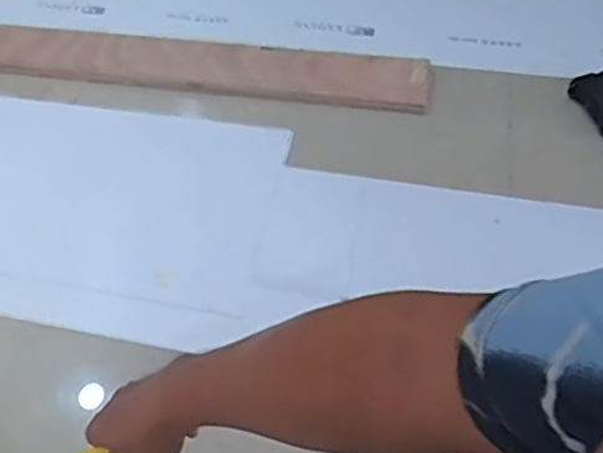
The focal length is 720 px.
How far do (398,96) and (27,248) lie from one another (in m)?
0.51

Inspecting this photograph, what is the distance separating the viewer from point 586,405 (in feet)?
0.92

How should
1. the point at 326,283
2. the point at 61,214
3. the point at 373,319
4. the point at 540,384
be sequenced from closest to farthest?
1. the point at 540,384
2. the point at 373,319
3. the point at 326,283
4. the point at 61,214

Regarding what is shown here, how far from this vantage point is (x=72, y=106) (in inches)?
38.32

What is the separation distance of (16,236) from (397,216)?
0.47 m

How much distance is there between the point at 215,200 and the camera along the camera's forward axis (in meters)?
0.88

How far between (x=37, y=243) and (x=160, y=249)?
16.5 centimetres

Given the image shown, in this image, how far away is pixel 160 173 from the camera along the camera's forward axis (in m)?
0.92

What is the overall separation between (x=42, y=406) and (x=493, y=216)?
0.54 meters

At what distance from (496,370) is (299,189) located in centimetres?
59.0

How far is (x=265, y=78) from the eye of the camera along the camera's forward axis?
0.94m

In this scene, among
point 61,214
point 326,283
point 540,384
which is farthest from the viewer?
point 61,214

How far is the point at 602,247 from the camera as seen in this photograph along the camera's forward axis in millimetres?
817

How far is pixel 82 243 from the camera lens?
2.865 ft

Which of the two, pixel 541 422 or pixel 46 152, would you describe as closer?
pixel 541 422

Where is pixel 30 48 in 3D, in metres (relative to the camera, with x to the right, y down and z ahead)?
(-0.403, -0.263, 1.025)

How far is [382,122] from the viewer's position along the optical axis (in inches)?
37.71

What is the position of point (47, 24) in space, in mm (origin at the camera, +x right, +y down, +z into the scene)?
(-399, -317, 1080)

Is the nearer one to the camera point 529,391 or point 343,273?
point 529,391

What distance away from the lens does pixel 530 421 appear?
0.29 meters

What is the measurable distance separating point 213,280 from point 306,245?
0.377 feet

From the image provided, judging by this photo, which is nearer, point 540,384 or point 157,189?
point 540,384

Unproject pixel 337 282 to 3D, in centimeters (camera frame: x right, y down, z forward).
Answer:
(3.9, 6.1, 82.2)
